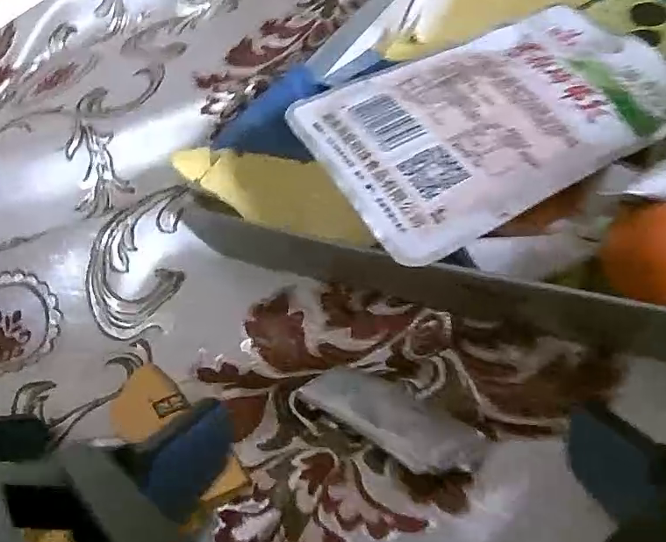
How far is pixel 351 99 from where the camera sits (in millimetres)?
262

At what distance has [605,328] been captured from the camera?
192 millimetres

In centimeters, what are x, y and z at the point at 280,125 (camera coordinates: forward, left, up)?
(34.1, 2.9, 7.7)

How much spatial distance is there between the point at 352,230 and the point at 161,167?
0.16 meters

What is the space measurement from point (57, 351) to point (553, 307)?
0.23 m

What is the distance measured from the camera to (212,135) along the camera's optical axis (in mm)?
406

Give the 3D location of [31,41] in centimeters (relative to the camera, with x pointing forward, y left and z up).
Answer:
(51.0, 27.3, 19.9)

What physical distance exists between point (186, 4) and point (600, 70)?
407mm

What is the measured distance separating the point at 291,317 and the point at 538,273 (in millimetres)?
110

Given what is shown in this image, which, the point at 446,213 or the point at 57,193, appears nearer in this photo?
the point at 446,213

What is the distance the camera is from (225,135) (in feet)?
1.07

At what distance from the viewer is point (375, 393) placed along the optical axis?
0.21 metres

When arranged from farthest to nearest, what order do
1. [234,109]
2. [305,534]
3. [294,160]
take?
[234,109] → [294,160] → [305,534]

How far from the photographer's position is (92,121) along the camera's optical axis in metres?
0.42

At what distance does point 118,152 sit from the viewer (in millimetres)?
384

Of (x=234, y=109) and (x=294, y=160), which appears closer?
(x=294, y=160)

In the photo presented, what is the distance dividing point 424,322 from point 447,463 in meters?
0.08

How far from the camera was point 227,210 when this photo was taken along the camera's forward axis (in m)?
0.30

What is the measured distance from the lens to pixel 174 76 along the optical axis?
1.531 ft

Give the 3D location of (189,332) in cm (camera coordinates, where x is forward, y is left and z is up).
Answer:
(28.2, 6.3, -2.7)

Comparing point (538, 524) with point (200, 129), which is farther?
point (200, 129)

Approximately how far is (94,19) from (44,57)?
0.189 feet

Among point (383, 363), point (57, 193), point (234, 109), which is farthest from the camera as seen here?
point (234, 109)
